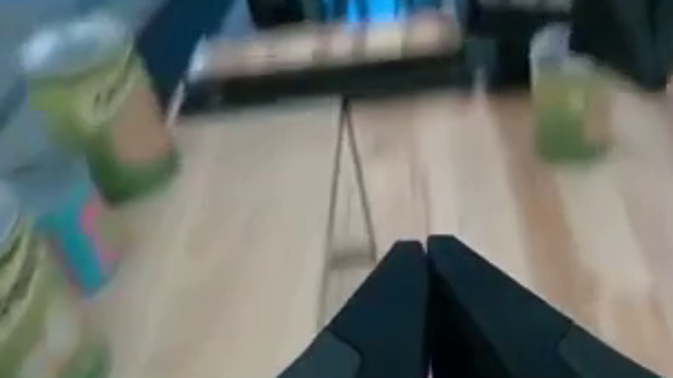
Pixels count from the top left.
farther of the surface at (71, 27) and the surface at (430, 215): the surface at (430, 215)
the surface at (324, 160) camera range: 44.9 centimetres
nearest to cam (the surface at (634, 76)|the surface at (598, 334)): the surface at (634, 76)
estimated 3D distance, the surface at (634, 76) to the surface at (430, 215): 28.0 centimetres
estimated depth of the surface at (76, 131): 41.8 centimetres
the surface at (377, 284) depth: 8.9 centimetres
